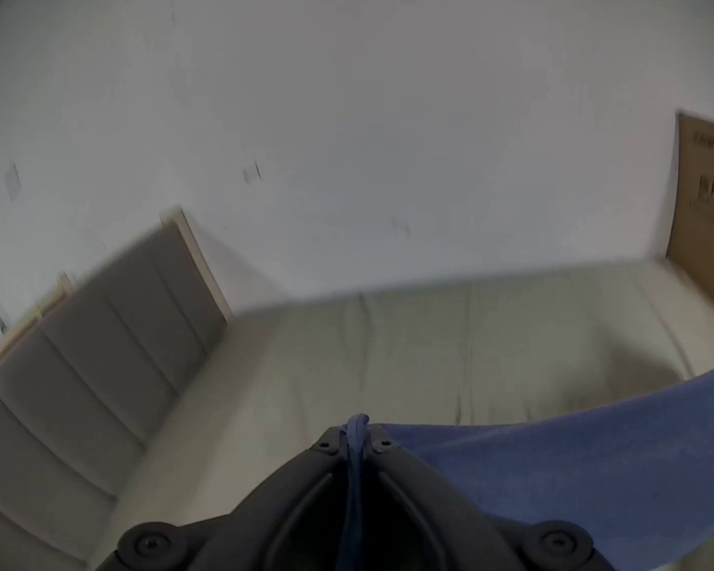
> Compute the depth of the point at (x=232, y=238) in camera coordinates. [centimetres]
77.1
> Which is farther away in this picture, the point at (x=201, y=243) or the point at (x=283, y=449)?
point at (x=201, y=243)
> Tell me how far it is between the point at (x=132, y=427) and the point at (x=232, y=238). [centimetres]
56.0
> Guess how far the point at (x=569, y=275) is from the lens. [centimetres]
62.0
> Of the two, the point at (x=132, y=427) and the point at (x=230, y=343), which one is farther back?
point at (x=230, y=343)
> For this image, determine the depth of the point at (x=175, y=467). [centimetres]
39.2
